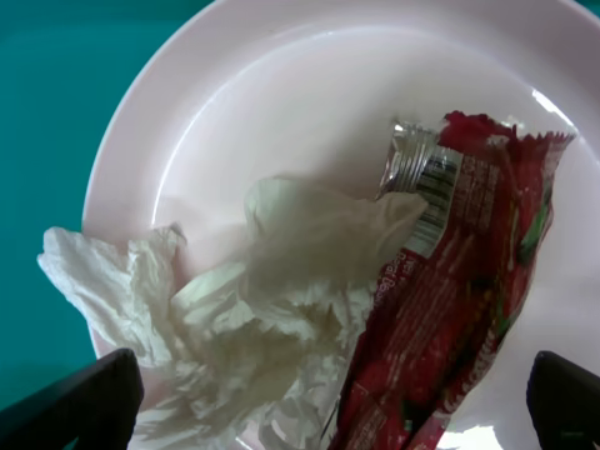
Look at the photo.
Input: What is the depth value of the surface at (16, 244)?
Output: About 18.3 centimeters
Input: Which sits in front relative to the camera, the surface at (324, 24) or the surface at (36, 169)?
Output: The surface at (324, 24)
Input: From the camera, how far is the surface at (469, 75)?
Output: About 11.3 centimeters
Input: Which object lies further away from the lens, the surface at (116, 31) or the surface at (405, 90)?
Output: The surface at (116, 31)
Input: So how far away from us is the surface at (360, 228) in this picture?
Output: About 11.5 centimeters
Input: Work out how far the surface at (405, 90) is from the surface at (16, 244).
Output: About 17.2 centimeters
